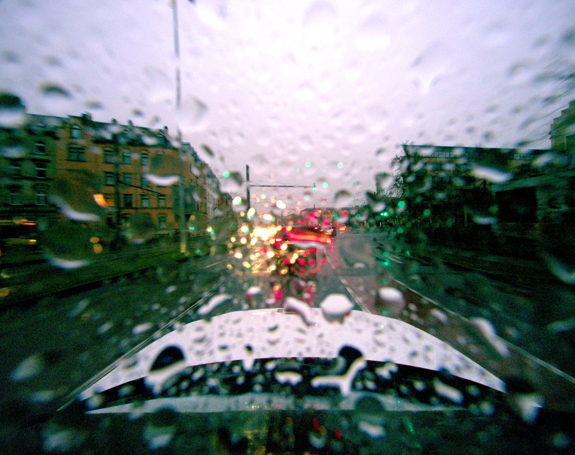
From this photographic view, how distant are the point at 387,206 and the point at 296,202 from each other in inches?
747

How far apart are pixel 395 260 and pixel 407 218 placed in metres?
13.7

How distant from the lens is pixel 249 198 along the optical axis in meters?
22.7

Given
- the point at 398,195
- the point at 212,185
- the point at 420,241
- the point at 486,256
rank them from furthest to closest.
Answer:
the point at 212,185 > the point at 398,195 > the point at 420,241 > the point at 486,256

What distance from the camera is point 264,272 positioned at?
300 inches

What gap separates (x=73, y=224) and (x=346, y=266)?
41.5m

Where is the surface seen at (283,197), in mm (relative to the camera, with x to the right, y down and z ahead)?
(-281, -1025, 7817)

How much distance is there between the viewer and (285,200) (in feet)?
25.8

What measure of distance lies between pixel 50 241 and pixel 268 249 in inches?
919

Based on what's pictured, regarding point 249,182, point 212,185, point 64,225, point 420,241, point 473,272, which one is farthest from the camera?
point 212,185

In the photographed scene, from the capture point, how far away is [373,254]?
11212 millimetres

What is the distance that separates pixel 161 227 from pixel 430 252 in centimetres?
3793

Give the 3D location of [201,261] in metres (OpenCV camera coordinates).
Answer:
(-3.99, 1.56, 9.59)

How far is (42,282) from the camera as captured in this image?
542 cm

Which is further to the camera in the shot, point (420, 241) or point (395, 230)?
point (395, 230)

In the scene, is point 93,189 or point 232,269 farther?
point 93,189

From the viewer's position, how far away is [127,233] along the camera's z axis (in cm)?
3382

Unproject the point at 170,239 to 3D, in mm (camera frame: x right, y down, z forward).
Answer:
(-20092, 2205, 35656)

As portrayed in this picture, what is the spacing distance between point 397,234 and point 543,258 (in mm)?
12365

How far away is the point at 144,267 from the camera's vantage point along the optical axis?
7605mm

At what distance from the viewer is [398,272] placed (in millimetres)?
6957

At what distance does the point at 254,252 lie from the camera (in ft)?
25.2
